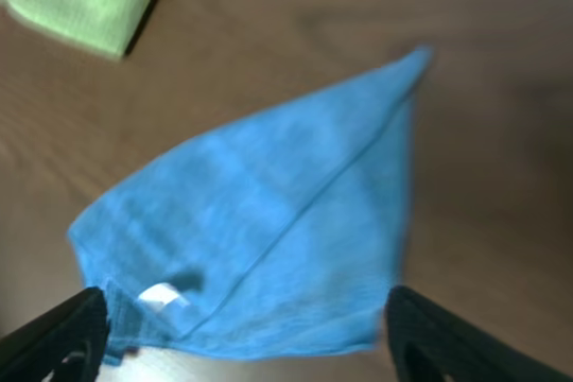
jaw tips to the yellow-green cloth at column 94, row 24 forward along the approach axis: 28.8cm
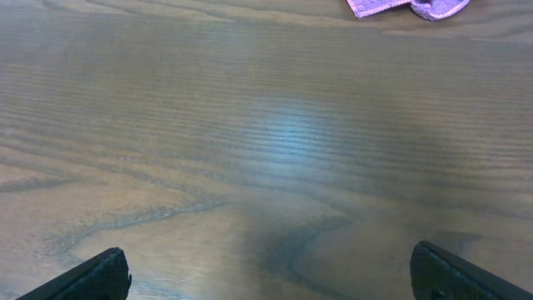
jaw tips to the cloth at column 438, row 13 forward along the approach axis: 23.1cm
